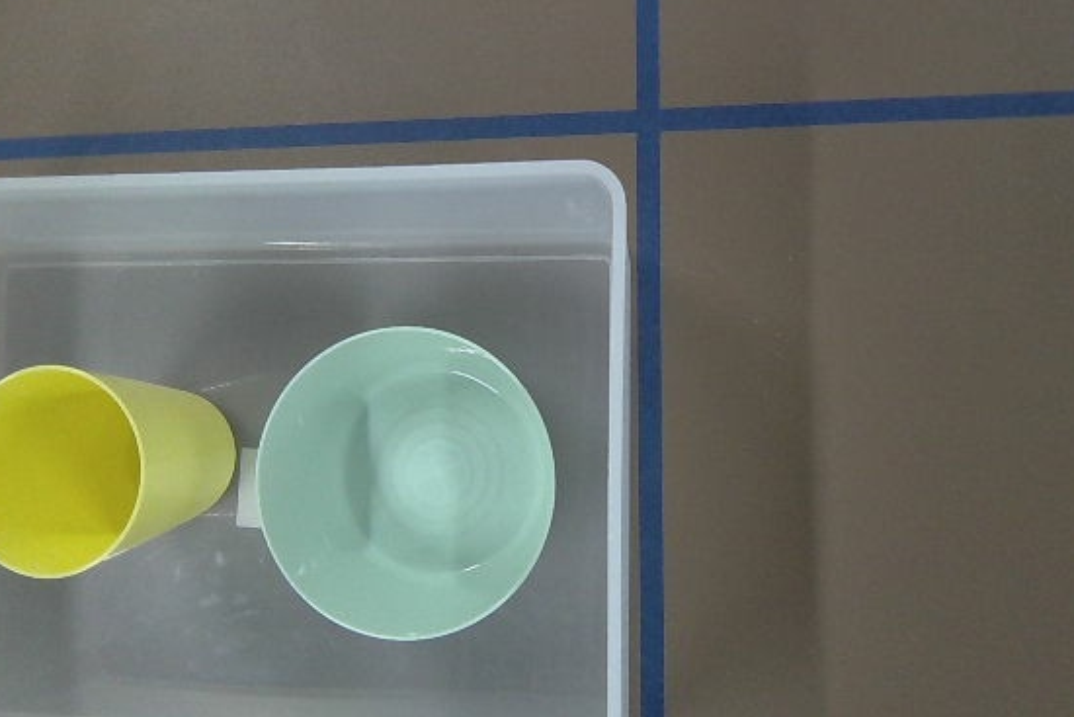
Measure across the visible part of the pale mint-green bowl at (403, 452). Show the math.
True span ≈ 12.2 cm
Edge pixels: (405, 327), (405, 639)
Apparent span = 639 - 327 = 312 px
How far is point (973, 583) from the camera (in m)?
0.367
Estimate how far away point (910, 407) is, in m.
0.373
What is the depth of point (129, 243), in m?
0.404
